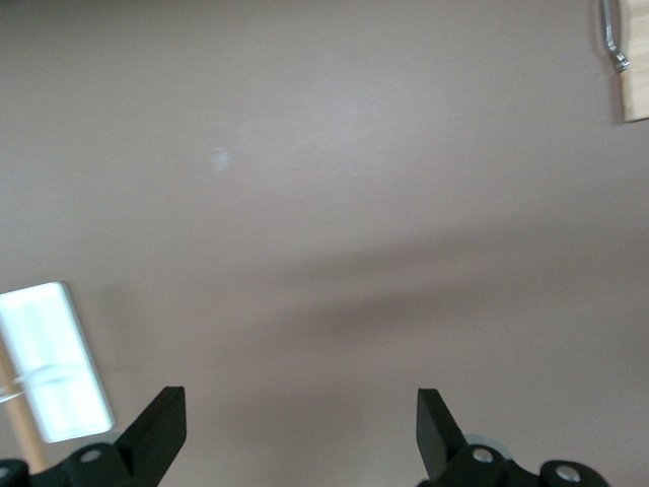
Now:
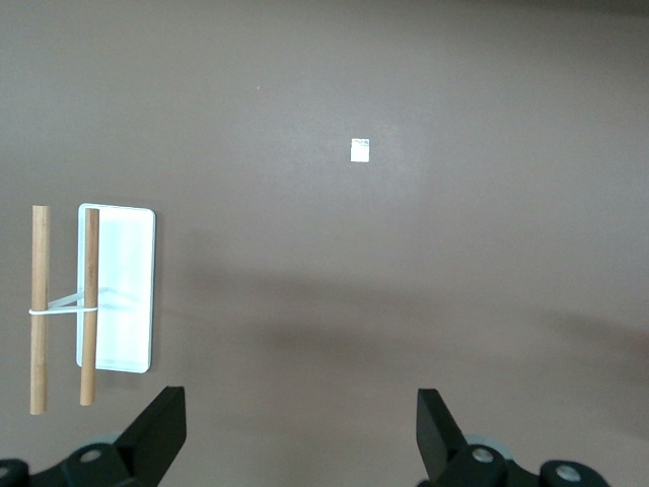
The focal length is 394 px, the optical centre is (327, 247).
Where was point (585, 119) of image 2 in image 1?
[437, 44]
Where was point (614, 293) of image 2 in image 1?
[533, 215]
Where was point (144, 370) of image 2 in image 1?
[109, 428]
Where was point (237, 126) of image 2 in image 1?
[103, 177]
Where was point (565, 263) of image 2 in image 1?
[469, 201]
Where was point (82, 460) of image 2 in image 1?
on the gripper
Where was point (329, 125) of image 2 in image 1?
[184, 145]
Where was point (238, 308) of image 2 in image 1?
[169, 346]
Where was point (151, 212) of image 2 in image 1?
[58, 284]
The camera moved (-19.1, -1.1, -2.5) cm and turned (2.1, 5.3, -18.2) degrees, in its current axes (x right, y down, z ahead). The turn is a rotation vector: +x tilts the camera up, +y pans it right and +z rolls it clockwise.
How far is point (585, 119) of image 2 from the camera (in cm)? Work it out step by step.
In image 1: (437, 44)
Lens distortion: small
Without the rotation = (437, 44) rotated by (-2.1, -5.3, 18.2) degrees = (450, 104)
Shift in x = 450 - 585 = -135 px
Pixels from centre = 450 - 327 = 123 px
Depth = (focal length * move right - pixels from centre * move ahead) / shift = (394 * (-19.1) - 123 * (-2.5)) / (-135) = (-7525.4 - (-307.5)) / (-135) = -7217.9 / (-135) = 53.5 cm
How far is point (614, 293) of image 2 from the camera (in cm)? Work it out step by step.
In image 1: (533, 215)
Lens distortion: small
Without the rotation = (533, 215) rotated by (-2.1, -5.3, 18.2) degrees = (487, 288)
Shift in x = 487 - 614 = -127 px
Pixels from centre = 487 - 327 = 160 px
Depth = (focal length * move right - pixels from centre * move ahead) / shift = (394 * (-19.1) - 160 * (-2.5)) / (-127) = (-7525.4 - (-400)) / (-127) = -7125.4 / (-127) = 56.1 cm
